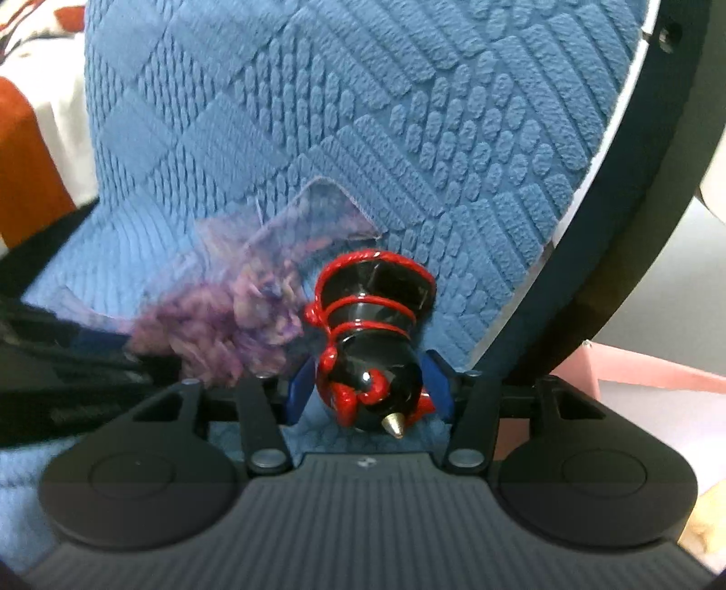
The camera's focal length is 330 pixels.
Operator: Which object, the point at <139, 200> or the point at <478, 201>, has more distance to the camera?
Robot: The point at <139, 200>
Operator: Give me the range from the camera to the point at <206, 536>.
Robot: 0.033 meters
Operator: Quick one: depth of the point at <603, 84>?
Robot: 0.085 meters
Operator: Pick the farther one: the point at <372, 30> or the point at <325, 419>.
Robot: The point at <325, 419>
